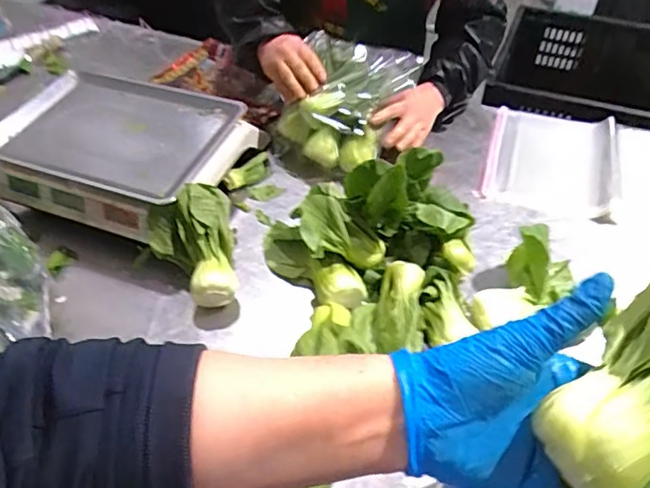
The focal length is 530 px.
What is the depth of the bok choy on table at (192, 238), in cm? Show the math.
Edge pixels: (198, 183), (198, 306)
Real size ≈ 16.4 cm
Size in pixels = 306 - 183 = 123 px
Distance from the camera = focal length × real size / size in pixels = 530 × 16.4 / 123 = 70.7 cm
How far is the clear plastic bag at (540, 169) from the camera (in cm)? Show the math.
Edge pixels: (481, 173), (619, 172)
Real size ≈ 23.1 cm
Size in pixels = √((619 - 481)² + (173 - 172)²) = 138 px
Distance from the camera = focal length × real size / size in pixels = 530 × 23.1 / 138 = 88.7 cm
